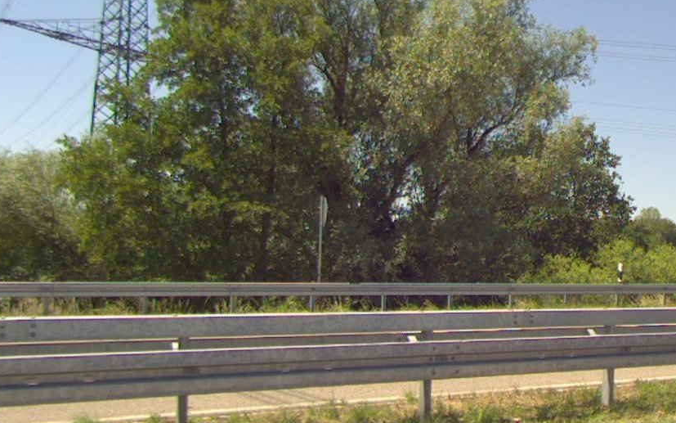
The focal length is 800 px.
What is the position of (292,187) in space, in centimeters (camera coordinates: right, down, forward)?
(-169, -90, 3302)

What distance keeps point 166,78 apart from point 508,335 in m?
22.6

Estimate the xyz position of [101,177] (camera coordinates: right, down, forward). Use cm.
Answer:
(-718, -96, 2708)

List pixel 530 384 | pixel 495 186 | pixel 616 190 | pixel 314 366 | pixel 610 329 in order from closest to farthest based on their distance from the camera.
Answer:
pixel 314 366 < pixel 610 329 < pixel 530 384 < pixel 495 186 < pixel 616 190

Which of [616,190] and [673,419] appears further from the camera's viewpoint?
[616,190]

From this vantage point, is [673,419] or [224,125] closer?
[673,419]

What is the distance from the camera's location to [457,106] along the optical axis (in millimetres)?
28022

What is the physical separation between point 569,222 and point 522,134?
81.5 ft

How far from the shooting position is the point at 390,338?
252 inches

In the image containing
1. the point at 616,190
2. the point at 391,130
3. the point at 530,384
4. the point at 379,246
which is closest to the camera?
the point at 530,384

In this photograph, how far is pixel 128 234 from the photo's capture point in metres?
30.3

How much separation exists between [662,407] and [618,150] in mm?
50682

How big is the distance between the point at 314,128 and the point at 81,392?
22449mm

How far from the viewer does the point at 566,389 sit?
7823mm

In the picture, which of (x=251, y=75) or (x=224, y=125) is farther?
(x=224, y=125)

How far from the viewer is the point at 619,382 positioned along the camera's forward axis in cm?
846

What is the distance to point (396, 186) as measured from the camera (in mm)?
31788

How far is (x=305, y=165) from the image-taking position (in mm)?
29409

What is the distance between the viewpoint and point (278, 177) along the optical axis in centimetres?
2980

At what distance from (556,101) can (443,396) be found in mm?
30422

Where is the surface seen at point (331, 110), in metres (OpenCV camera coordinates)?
(-0.14, -3.95, 33.58)

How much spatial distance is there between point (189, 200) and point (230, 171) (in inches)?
181

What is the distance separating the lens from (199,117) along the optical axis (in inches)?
1097
